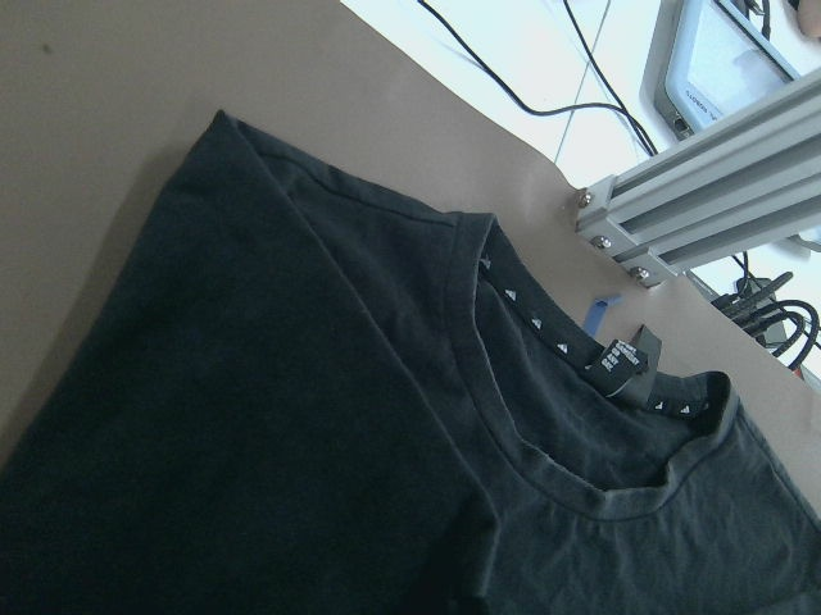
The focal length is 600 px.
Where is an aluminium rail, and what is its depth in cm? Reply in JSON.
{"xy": [699, 180], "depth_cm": 27.8}
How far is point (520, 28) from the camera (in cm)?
53.6
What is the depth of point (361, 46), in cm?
29.9
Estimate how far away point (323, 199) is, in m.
0.259
